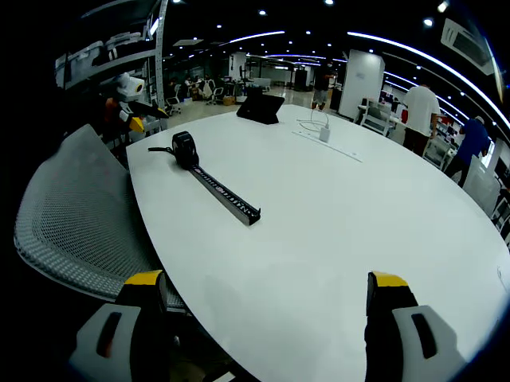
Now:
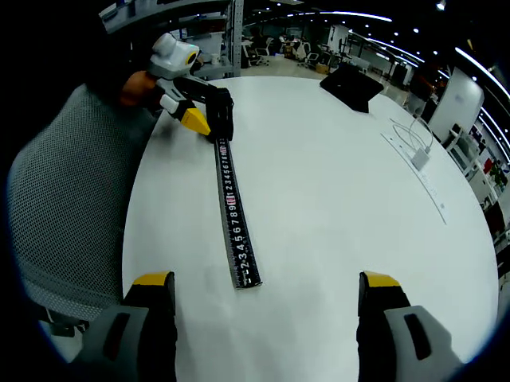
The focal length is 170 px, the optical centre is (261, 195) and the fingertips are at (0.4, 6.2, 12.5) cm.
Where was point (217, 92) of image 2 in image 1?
[178, 136]
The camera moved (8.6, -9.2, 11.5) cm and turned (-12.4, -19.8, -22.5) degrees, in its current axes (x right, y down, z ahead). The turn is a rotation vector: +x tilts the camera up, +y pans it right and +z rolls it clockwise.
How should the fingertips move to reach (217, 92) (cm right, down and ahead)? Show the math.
In image 1: (178, 136)
Lens distortion: significant, but it mostly cancels in the depth
With the camera's turn undone = (178, 136) rotated by (12.4, 19.8, 22.5) degrees = (272, 80)
Parallax in x = 272 − 217 = 55 px
Pixels from centre = 272 − 261 = 11 px
Depth = (focal length × move right − pixels from centre × move ahead) / parallax = (170 × 8.6 − 11 × 11.5) / 55 = (1462 − 126.5) / 55 = 1335.5 / 55 = 24.3 cm
Right of the camera ≈ -7.4 cm
Down from the camera ≈ -17.6 cm
Offset = (right, down, depth) − fingertips = (-7.4, -17.6, 24.3) − (0.4, 6.2, 12.5) = (-7.8, -23.8, 11.8) cm
Is that point where the fingertips would close? no
